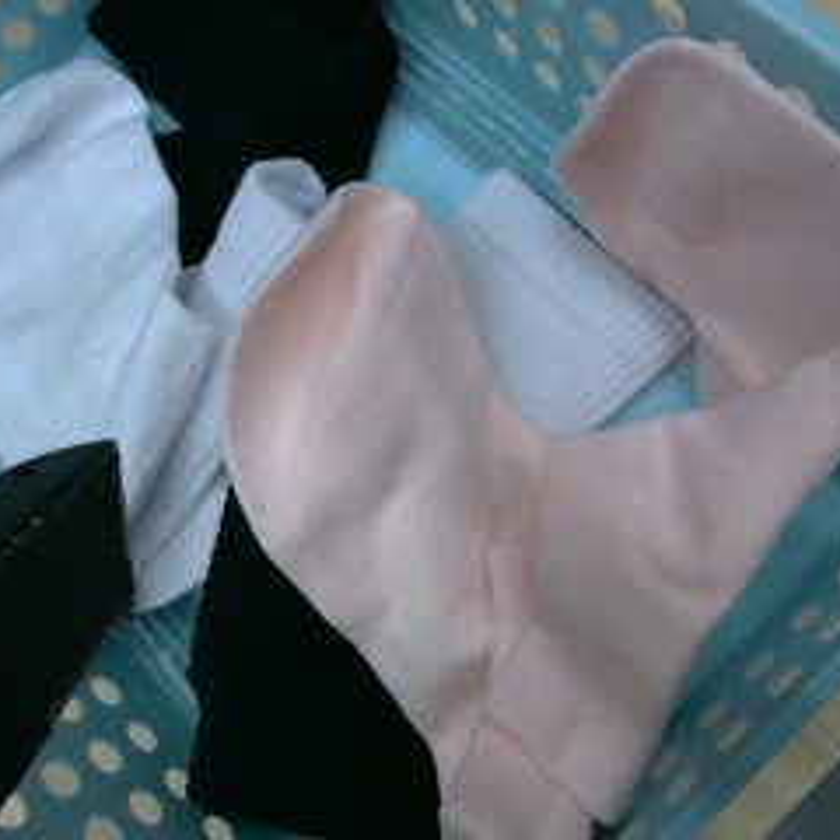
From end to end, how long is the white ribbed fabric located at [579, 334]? About 3 inches.
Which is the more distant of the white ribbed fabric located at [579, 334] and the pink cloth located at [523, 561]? The white ribbed fabric lies farther out.
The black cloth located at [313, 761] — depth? It's roughly 7 inches from the lens.
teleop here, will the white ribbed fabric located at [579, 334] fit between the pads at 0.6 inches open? no
